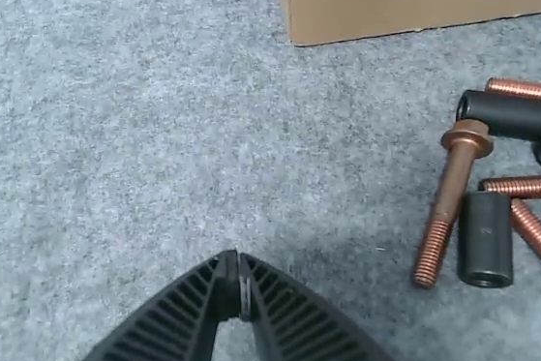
distance camera to the sleeve (cm): 16.3
the bolt distance from viewpoint (cm): 17.6
length of the sleeve (cm): 3.7
